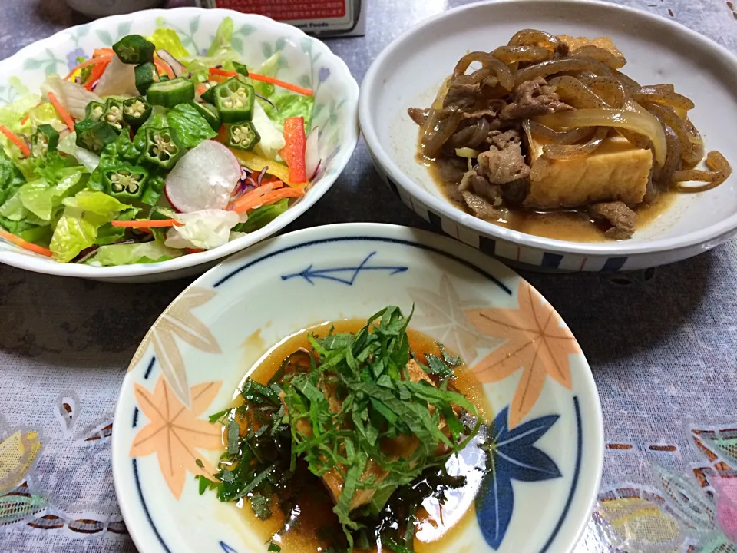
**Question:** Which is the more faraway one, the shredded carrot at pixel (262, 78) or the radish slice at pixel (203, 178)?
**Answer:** the shredded carrot

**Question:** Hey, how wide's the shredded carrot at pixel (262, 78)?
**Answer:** approximately 3 mm

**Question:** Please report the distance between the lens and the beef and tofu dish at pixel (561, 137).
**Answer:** approximately 326 mm

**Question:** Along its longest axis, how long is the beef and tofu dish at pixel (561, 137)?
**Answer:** approximately 145 mm

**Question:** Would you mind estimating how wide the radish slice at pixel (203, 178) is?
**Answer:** approximately 36 mm

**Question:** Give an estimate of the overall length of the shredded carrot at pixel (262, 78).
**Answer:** approximately 55 mm

